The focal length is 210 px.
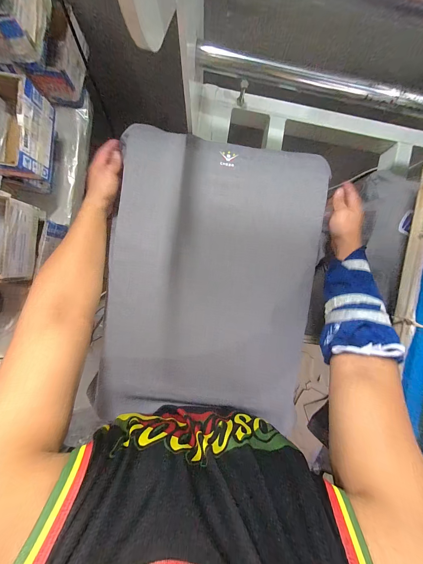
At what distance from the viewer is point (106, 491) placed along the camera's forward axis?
0.562 ft

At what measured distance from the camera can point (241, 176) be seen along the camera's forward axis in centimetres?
41.8

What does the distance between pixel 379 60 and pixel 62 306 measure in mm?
891

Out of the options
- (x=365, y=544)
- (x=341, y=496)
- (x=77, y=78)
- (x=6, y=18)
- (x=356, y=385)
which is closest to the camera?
(x=365, y=544)

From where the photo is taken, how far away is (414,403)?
35.6 centimetres

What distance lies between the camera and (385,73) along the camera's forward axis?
53.7 cm

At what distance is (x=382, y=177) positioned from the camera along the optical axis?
46.9cm

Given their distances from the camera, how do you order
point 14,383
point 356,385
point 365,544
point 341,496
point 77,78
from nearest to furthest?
1. point 365,544
2. point 341,496
3. point 14,383
4. point 356,385
5. point 77,78

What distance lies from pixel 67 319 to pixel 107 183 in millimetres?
259

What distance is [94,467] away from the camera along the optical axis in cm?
18.5

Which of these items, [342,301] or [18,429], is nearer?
[18,429]

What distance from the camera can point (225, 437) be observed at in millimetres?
278

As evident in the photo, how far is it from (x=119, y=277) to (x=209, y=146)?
31.3 centimetres

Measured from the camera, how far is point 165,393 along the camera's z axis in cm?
43.3

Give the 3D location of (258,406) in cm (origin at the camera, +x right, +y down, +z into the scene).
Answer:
(9.5, 25.1, 42.7)

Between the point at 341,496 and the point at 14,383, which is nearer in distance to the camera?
the point at 341,496

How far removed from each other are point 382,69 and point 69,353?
0.915 metres

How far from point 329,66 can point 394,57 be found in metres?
0.149

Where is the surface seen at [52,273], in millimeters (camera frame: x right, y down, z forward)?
(-231, -12, 307)

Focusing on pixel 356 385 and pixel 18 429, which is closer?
pixel 18 429

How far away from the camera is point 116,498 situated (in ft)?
0.556

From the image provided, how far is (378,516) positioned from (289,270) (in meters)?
0.336

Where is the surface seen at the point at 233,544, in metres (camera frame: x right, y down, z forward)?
(0.016, 0.192, 0.155)
